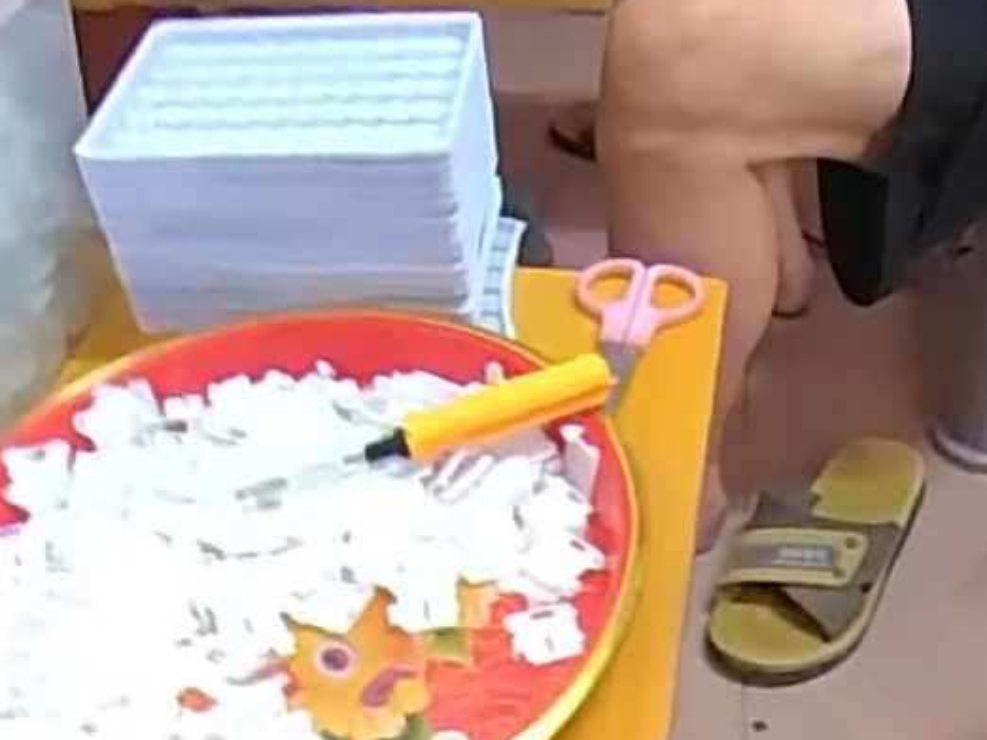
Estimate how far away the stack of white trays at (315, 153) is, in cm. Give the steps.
Edges: (79, 172), (498, 172)
Physical span ≈ 16.2 cm
Apparent span = 498 − 79 = 419 px
Focal length ≈ 1310 px
Depth = focal length × physical span / apparent span = 1310 × 16.2 / 419 = 50.6 cm
